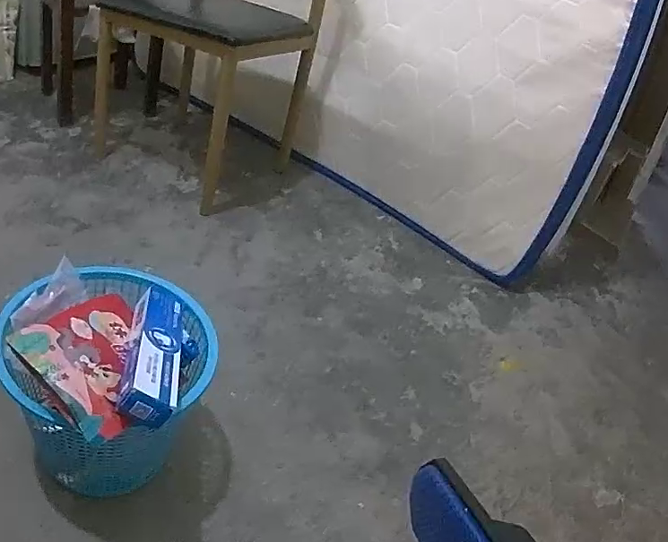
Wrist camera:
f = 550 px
Report the point-to-point distance between the blue basket located at column 47, row 417 and the surface at column 619, row 87.
Answer:
123.0 cm
From the camera's viewpoint, is the blue basket located at column 47, row 417 closer in than the surface at column 591, row 288?
Answer:
yep
distance from the surface at column 591, row 288 to the surface at column 349, row 196?
Answer:
78.8 cm
the depth at the surface at column 455, row 360?
Answer:
109.5 cm
Is the surface at column 619, row 87 set back farther from the camera than the surface at column 346, row 205?
Answer:
nope
